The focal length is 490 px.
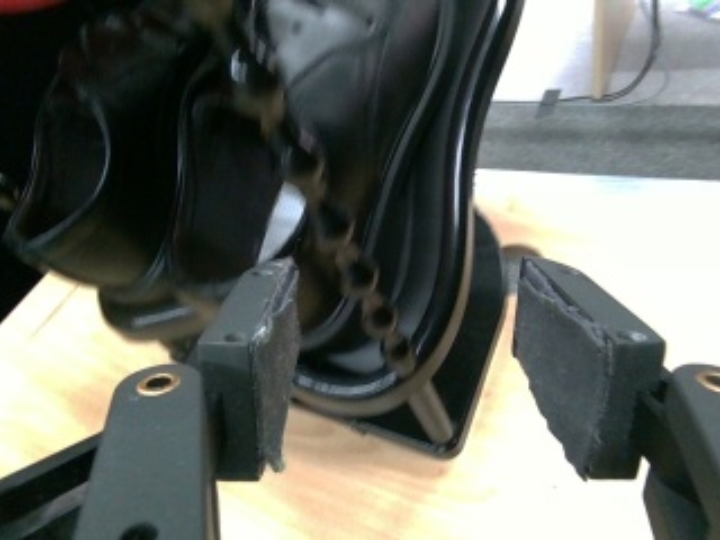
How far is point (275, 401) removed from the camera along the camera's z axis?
0.269ft

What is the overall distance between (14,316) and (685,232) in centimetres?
69.3

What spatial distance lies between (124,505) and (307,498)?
0.302 metres

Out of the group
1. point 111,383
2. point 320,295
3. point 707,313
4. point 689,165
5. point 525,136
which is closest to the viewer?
point 320,295

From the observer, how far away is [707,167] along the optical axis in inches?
47.46

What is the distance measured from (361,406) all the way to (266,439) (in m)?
0.174

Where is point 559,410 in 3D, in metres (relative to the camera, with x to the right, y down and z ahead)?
(0.035, 0.025, 0.086)

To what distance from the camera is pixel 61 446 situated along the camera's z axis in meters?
0.429

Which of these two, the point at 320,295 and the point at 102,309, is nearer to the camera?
the point at 320,295

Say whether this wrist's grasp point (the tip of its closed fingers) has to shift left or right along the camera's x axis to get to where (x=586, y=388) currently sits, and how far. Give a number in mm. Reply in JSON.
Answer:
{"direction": "right", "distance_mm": 25}

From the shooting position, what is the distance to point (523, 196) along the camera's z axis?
42.3 centimetres

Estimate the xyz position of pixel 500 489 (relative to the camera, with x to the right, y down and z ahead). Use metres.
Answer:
(0.083, 0.130, 0.287)

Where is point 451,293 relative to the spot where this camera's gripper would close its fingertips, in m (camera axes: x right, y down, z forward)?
(0.034, 0.005, 0.125)

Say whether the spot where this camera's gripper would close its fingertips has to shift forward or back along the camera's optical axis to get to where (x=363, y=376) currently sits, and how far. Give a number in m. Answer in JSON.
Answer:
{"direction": "forward", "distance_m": 0.132}

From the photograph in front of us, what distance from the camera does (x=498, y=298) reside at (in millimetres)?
357

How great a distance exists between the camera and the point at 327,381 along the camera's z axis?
0.815 feet

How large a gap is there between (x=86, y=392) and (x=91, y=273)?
229 millimetres

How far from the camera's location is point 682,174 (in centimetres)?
121.9

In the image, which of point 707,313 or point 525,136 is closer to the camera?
point 707,313

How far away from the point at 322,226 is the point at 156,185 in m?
0.160

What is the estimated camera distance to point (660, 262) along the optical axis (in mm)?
342

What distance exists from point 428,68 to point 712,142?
1355 millimetres

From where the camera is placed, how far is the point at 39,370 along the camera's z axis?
19.88 inches

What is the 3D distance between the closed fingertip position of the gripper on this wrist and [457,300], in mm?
132

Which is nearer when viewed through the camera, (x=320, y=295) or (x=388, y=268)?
(x=320, y=295)

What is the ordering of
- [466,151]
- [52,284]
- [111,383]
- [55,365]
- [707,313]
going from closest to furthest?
[466,151]
[707,313]
[111,383]
[55,365]
[52,284]

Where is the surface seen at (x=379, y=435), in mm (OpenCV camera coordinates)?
(13, 112, 330)
